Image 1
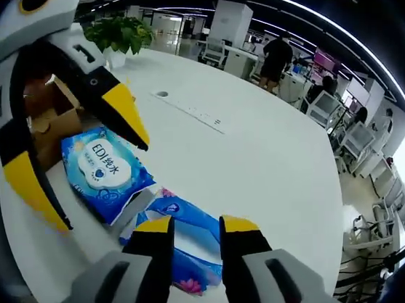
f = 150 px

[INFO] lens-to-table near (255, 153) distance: 368 mm.
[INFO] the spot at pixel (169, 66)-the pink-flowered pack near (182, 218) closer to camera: The pink-flowered pack near (182, 218).
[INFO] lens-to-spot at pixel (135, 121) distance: 92 mm.
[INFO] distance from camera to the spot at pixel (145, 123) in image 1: 354 mm.
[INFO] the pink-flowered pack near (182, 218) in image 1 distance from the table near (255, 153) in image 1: 266 mm.
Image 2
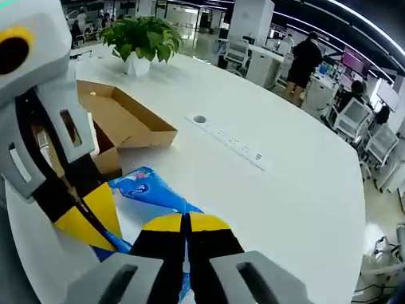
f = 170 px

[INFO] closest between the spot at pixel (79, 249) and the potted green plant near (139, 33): The spot at pixel (79, 249).
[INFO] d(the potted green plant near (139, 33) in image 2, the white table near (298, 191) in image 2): 778 mm.
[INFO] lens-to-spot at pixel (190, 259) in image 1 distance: 128 mm.
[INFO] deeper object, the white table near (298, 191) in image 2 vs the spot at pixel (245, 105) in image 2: The spot at pixel (245, 105) in image 2.
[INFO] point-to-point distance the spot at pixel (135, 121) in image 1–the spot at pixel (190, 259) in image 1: 140 mm.
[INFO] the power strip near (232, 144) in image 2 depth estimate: 459 mm.
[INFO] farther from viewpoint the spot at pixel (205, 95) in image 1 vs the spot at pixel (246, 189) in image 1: The spot at pixel (205, 95) in image 1.
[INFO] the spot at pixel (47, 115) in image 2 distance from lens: 70 mm.
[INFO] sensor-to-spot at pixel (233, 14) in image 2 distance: 3963 mm.
